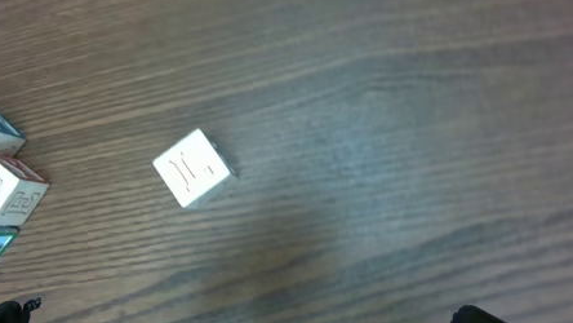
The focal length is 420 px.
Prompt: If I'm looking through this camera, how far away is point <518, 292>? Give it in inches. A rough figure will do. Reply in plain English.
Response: Looking through the camera, point <518, 292> is about 9 in away.

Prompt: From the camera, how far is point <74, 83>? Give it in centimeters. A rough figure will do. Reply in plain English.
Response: In this image, the depth of point <74, 83> is roughly 25 cm.

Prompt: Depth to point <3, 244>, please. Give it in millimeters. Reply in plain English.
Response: The z-distance from the camera to point <3, 244> is 231 mm.

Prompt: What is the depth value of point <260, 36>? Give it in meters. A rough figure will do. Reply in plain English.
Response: The camera is separated from point <260, 36> by 0.25 m.

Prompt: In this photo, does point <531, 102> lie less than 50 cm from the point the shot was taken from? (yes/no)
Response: Yes

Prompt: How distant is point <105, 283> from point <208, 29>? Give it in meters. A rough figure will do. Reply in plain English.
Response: The direct distance between point <208, 29> and point <105, 283> works out to 0.16 m.

